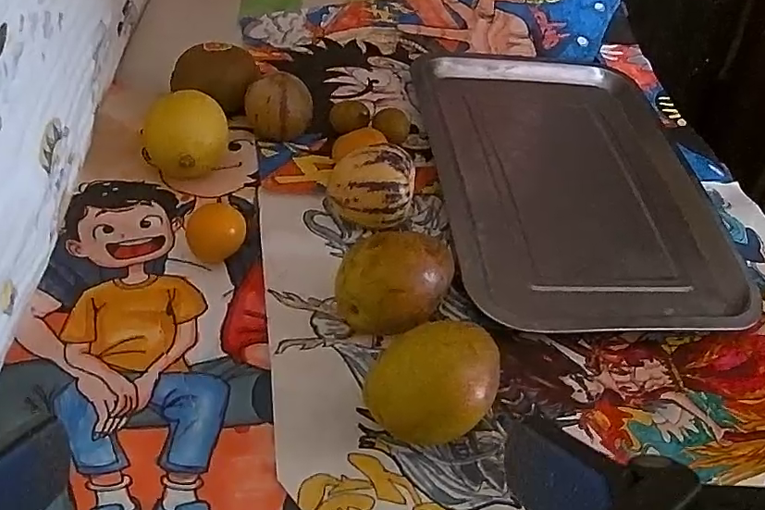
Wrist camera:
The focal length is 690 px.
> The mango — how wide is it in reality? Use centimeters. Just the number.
6.0
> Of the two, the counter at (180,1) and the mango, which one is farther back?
counter
